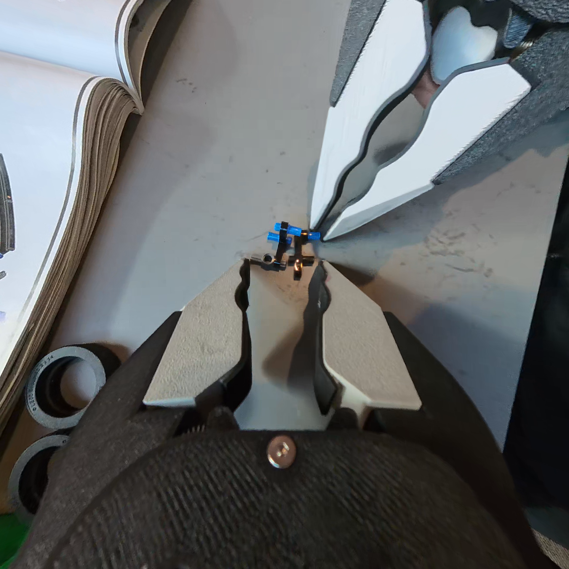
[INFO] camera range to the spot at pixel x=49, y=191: 12.8 centimeters.
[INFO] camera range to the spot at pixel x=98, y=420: 5.9 centimeters.
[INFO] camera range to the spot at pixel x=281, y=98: 17.9 centimeters.
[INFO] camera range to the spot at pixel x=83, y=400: 13.9 centimeters.
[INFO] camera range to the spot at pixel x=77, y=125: 13.2 centimeters.
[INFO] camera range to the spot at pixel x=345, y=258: 15.7 centimeters.
